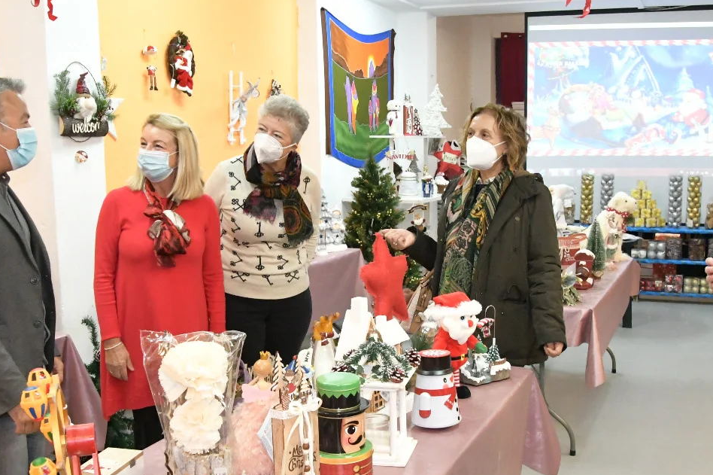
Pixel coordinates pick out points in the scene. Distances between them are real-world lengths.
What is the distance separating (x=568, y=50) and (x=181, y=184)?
6209 millimetres

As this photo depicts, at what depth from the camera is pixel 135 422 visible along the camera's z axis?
2657 mm

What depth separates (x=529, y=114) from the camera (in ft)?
26.5

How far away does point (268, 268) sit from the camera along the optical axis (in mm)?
2909

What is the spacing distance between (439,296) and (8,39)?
8.63 feet

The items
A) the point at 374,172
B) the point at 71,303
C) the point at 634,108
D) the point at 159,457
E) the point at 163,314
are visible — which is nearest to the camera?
the point at 159,457

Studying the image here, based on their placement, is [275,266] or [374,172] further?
[374,172]

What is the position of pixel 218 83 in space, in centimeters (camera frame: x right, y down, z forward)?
(-98, -109, 588)

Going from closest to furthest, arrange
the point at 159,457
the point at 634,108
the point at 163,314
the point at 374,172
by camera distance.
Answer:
the point at 159,457 < the point at 163,314 < the point at 374,172 < the point at 634,108

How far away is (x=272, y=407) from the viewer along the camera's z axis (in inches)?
61.0

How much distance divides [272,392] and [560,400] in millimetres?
3219

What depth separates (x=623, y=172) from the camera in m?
7.94

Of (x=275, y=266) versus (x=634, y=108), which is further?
(x=634, y=108)

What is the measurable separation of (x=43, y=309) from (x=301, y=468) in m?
1.08

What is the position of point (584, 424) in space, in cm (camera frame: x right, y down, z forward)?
(120, 99, 426)

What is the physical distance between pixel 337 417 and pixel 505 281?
1.23 meters

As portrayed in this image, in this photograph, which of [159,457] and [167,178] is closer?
[159,457]

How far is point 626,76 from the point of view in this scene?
310 inches

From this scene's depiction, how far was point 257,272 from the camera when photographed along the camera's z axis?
9.53 ft

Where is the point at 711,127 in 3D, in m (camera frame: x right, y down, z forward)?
(3.33, -1.03, 7.61)

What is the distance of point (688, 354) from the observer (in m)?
5.63

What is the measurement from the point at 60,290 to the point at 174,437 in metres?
2.61

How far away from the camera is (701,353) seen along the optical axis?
5660 millimetres
